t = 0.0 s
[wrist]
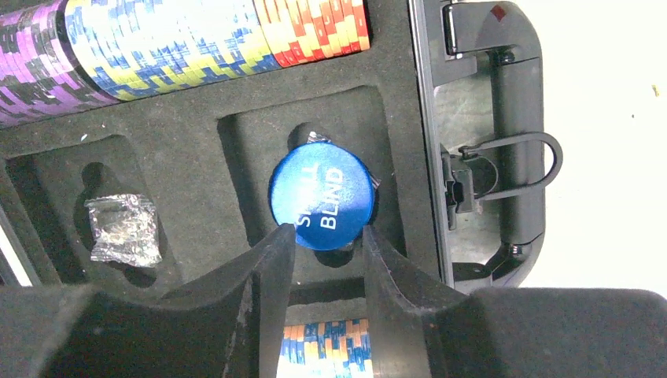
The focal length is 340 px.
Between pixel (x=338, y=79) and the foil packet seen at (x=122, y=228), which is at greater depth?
The foil packet seen at (x=122, y=228), by depth.
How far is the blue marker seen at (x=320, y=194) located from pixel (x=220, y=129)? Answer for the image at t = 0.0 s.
Approximately 5.0cm.
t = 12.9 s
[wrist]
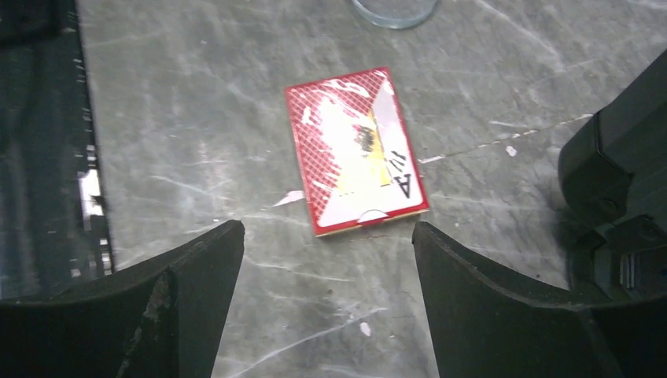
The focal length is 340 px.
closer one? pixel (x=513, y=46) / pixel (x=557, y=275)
That would be pixel (x=557, y=275).
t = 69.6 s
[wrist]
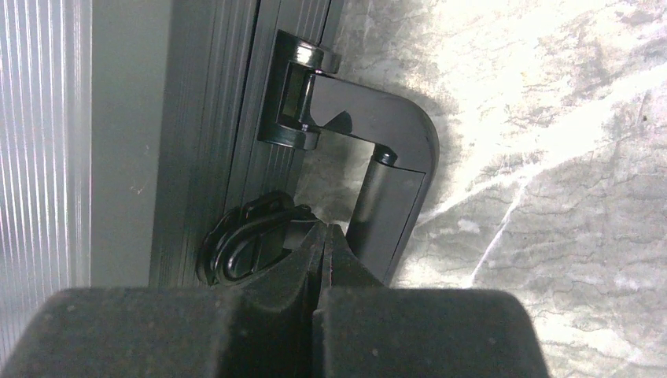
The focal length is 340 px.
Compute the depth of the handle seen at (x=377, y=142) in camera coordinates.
12.4cm, roughly.
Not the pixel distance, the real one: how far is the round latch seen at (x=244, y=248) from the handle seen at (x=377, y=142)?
Estimated: 6.2cm.
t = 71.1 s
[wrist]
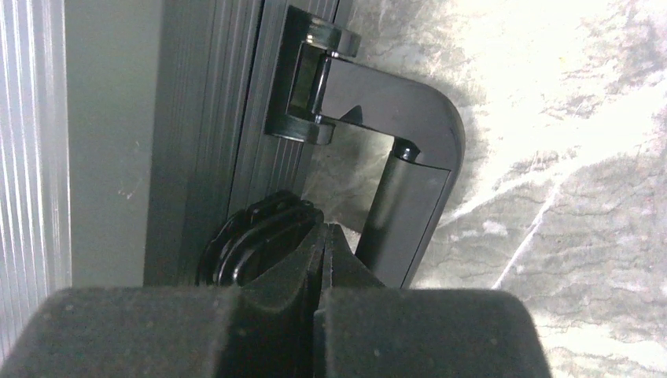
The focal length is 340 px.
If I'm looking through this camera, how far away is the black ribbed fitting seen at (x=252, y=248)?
It's roughly 10.9cm from the lens.
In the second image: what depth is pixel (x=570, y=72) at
22.8cm, roughly.
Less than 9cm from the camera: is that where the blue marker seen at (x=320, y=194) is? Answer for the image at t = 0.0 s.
No
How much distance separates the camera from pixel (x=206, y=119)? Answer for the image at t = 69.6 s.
That's 9.7cm.
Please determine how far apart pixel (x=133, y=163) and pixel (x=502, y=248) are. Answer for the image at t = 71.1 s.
My estimate is 12.8cm.
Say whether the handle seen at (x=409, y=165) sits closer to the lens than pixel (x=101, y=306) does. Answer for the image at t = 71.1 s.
No
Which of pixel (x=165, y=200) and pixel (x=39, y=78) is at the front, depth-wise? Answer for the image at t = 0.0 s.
Pixel (x=39, y=78), by the look of it.
